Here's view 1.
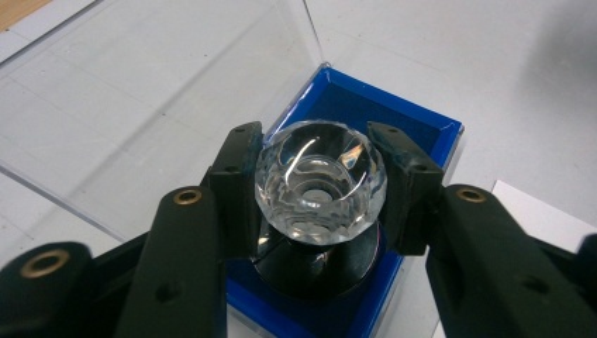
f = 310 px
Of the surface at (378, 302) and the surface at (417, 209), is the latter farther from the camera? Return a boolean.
False
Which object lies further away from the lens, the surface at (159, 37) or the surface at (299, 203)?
The surface at (159, 37)
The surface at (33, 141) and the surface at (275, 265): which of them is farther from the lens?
The surface at (33, 141)
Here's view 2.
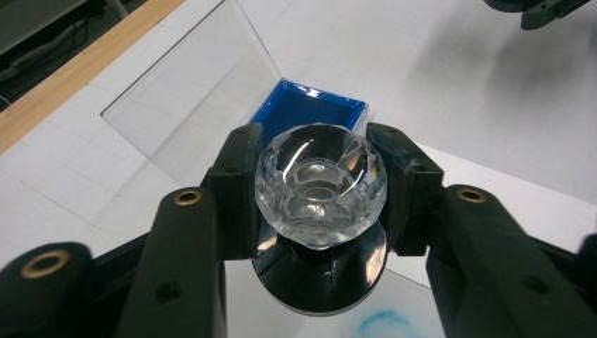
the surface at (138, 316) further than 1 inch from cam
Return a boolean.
True
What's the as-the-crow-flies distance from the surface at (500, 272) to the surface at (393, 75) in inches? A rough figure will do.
Approximately 11 inches
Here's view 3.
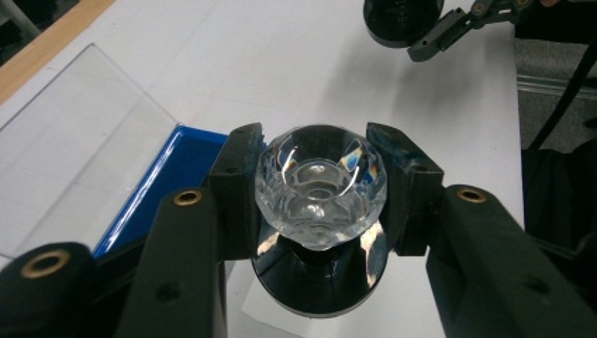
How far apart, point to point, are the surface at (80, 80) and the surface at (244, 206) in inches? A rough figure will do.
Approximately 7 inches
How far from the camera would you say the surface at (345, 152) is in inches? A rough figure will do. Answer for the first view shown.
Approximately 4 inches
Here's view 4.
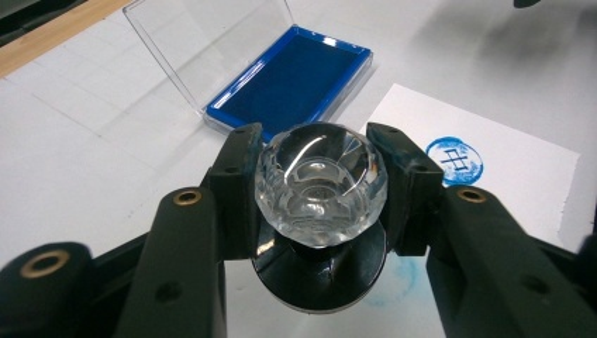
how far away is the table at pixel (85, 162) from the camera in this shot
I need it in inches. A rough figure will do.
Approximately 9 inches
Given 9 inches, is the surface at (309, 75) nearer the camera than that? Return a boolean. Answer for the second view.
False
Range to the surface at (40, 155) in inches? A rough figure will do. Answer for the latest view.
Approximately 10 inches
